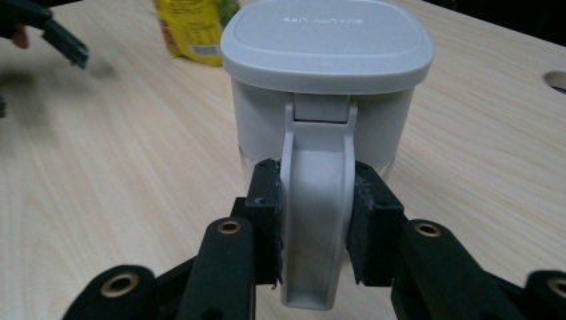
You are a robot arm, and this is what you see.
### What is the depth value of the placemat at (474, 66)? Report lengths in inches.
I can't tell, because I don't see any placemat.

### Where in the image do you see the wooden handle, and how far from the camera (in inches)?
This photo doesn't show any wooden handle.

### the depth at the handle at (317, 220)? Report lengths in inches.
3.6 inches from the camera.

